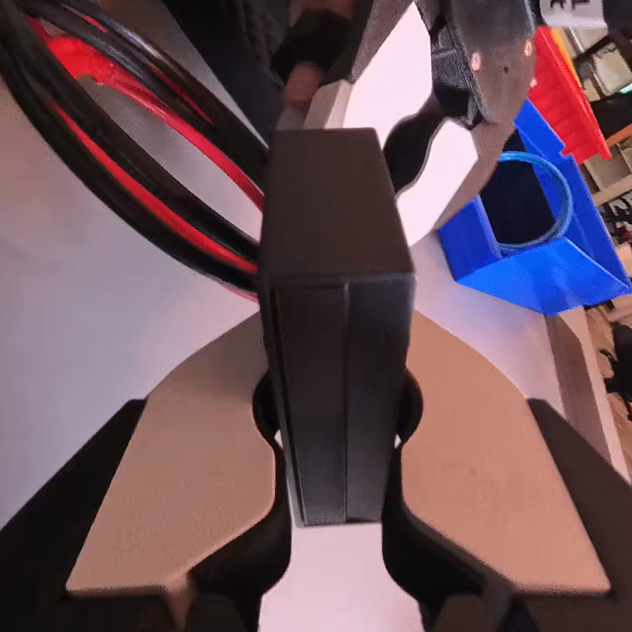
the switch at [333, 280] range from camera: 7 centimetres
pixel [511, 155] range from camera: 53 centimetres
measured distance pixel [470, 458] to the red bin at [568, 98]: 93 centimetres
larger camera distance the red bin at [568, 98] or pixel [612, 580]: The red bin at [568, 98]
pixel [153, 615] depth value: 6 centimetres
